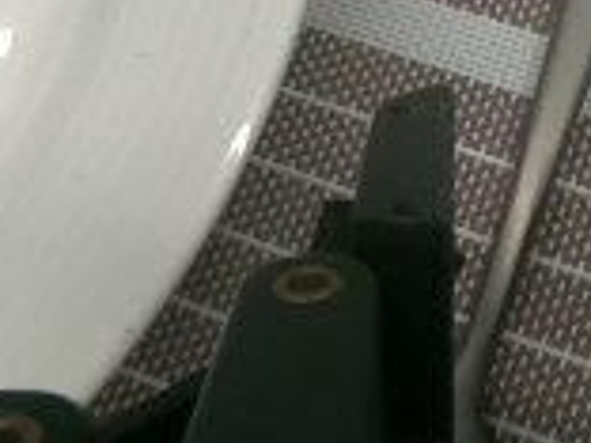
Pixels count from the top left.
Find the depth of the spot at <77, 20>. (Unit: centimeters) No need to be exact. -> Estimated at 14cm.
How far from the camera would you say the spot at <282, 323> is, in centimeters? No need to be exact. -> Roughly 7cm.
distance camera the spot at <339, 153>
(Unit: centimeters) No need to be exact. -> That's 14cm.
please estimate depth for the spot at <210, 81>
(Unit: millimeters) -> About 106mm.
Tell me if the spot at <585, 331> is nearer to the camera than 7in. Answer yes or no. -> yes
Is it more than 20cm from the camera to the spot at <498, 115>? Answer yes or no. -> no
